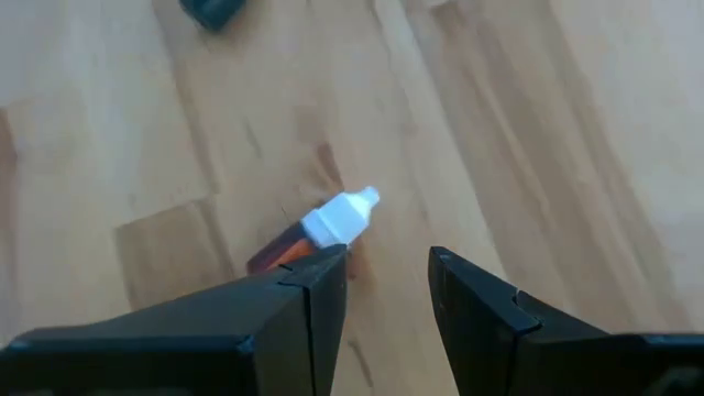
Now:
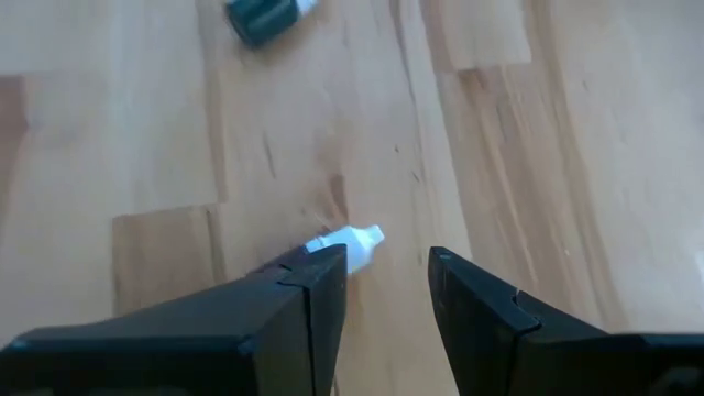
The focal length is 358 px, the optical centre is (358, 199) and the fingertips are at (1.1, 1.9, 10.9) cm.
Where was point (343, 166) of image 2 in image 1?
[329, 134]
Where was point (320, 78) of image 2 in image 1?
[288, 47]
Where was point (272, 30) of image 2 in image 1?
[228, 7]
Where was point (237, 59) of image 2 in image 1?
[201, 47]
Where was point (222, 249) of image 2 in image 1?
[224, 238]
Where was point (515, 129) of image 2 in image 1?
[504, 57]
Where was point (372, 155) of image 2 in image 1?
[355, 117]
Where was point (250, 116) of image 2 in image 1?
[225, 102]
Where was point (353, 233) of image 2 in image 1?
[348, 201]
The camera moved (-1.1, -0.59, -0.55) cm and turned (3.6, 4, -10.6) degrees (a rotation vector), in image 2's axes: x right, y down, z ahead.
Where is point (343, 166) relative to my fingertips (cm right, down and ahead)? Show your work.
Same point in image 1: (329, 134)
Lens distortion: small
Corrected for the turn = (329, 134) rotated by (-3.6, -4, 10.6) degrees = (315, 150)
Disparity in x = 315 - 343 = -28 px
Pixels from centre = 315 - 358 = -43 px
Depth = (focal length * move right - pixels from centre * move ahead) / disparity = (358 * (-1.1) - (-43) * (-0.55)) / (-28) = (-393.8 - 23.65) / (-28) = -417.45 / (-28) = 14.9 cm
Right of the camera = (x - centre x) * depth / focal length = (343 - 358) * 14.9 / 358 = -0.6 cm
Down from the camera = (y - centre y) * depth / focal length = (166 - 199) * 14.9 / 358 = -1.4 cm
From the fingertips = (right, down, depth) - fingertips = (-0.6, -1.4, 14.9) - (1.1, 1.9, 10.9) = (-1.7, -3.3, 4.0) cm
If I closed now, would that point be between the fingertips? no
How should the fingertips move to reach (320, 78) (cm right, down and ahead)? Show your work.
Same point in image 1: (288, 47)
Lens distortion: small
Corrected for the turn = (288, 47) rotated by (-3.6, -4, 10.6) degrees = (291, 59)
Disparity in x = 291 - 320 = -29 px
Pixels from centre = 291 - 358 = -67 px
Depth = (focal length * move right - pixels from centre * move ahead) / disparity = (358 * (-1.1) - (-67) * (-0.55)) / (-29) = (-393.8 - 36.85) / (-29) = -430.65 / (-29) = 14.8 cm
Right of the camera = (x - centre x) * depth / focal length = (320 - 358) * 14.8 / 358 = -1.6 cm
Down from the camera = (y - centre y) * depth / focal length = (78 - 199) * 14.8 / 358 = -5.0 cm
From the fingertips = (right, down, depth) - fingertips = (-1.6, -5.0, 14.8) - (1.1, 1.9, 10.9) = (-2.7, -6.9, 3.9) cm
If I closed now, would that point be between the fingertips? no
